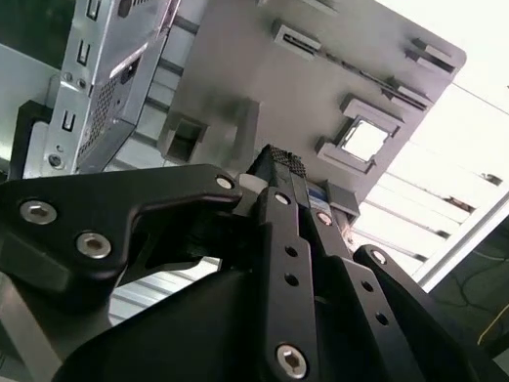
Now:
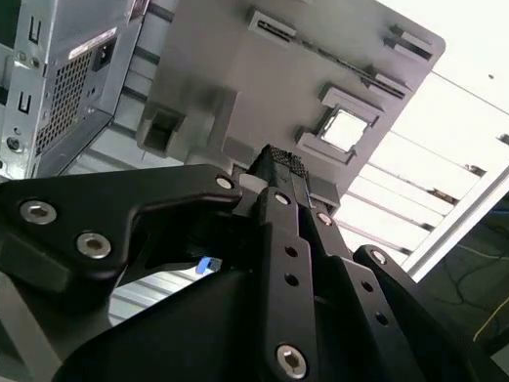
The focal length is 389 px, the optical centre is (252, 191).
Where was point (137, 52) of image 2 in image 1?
[161, 63]
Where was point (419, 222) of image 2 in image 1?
[435, 229]
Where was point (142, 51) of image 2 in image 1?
[166, 62]
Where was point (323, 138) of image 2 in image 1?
[344, 148]
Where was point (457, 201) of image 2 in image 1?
[473, 209]
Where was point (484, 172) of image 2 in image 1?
[500, 181]
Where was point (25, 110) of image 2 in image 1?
[69, 129]
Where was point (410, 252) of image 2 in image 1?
[426, 259]
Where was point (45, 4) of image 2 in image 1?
[95, 28]
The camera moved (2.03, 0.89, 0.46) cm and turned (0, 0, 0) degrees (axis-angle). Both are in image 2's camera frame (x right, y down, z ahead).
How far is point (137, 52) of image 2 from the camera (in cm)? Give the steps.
Same point in image 1: (161, 63)
Lens distortion: small
Without the rotation = (161, 63) rotated by (0, 0, 0) degrees = (161, 63)
Shift in x = 161 - 137 = 24 px
Pixels from centre = 161 - 252 = -91 px
Depth = (focal length * move right - pixels from centre * move ahead) / shift = (389 * 2.03 - (-91) * 0.46) / 24 = (789.67 - (-41.86)) / 24 = 831.53 / 24 = 34.6 cm
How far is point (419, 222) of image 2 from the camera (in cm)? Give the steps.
Same point in image 1: (435, 229)
Lens distortion: small
Without the rotation = (435, 229) rotated by (0, 0, 0) degrees = (435, 229)
Shift in x = 435 - 419 = 16 px
Pixels from centre = 435 - 252 = 183 px
Depth = (focal length * move right - pixels from centre * move ahead) / shift = (389 * 2.03 - 183 * 0.46) / 16 = (789.67 - 84.18) / 16 = 705.49 / 16 = 44.1 cm
